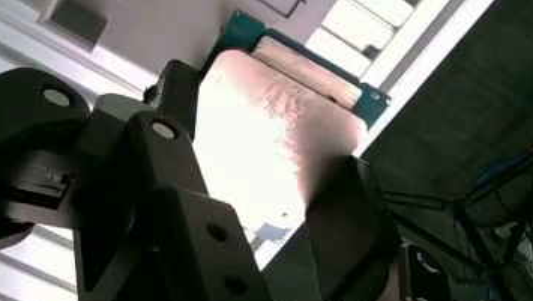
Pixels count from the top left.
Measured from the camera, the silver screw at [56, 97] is 109 mm away.
